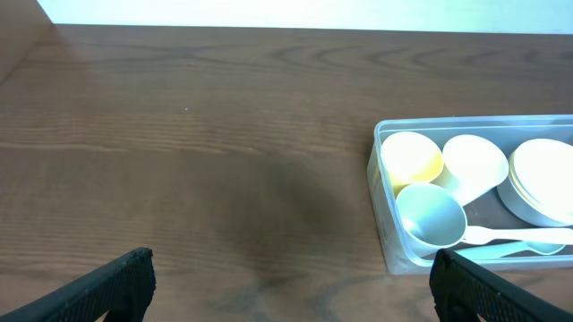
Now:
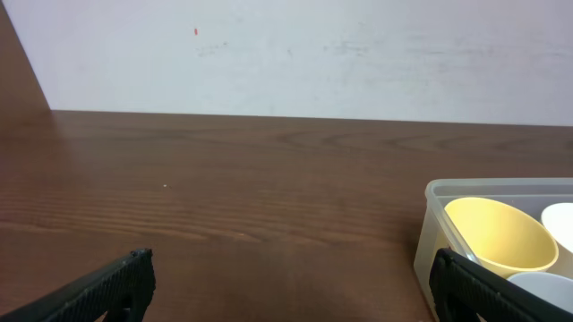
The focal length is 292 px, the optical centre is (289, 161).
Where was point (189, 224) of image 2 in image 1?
[212, 142]
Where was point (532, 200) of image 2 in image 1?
[447, 132]
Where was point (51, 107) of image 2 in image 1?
[53, 21]
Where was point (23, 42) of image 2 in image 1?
out of view
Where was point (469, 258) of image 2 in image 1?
[386, 177]
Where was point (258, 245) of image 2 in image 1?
[263, 156]
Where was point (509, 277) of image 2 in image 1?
[407, 186]
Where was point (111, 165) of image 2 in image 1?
[136, 90]
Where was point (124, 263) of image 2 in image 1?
on the gripper
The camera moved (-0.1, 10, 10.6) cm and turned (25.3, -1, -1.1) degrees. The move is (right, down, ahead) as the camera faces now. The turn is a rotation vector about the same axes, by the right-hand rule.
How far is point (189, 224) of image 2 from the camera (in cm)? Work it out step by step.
Same point in image 1: (212, 142)
Lens distortion: small
With the camera's turn undone = (212, 142) rotated by (-25.3, 1, 1.1) degrees = (211, 275)
Parallax in y = 275 - 224 = 51 px
Pixels from centre = 275 - 161 = 114 px
Depth = (focal length * move down - pixels from centre * move ahead) / parallax = (292 * 10 - 114 * 10.6) / 51 = (2920 - 1208.4) / 51 = 1711.6 / 51 = 33.6 cm
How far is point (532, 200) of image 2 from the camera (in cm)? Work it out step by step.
Same point in image 1: (447, 132)
Lens distortion: small
With the camera's turn undone = (447, 132) rotated by (-25.3, 1, 1.1) degrees = (463, 269)
Parallax in x = 463 - 532 = -69 px
Pixels from centre = 463 - 289 = 174 px
Depth = (focal length * move right - pixels from centre * move ahead) / parallax = (292 * (-0.1) - 174 * 10.6) / (-69) = (-29.2 - 1844.4) / (-69) = -1873.6 / (-69) = 27.2 cm
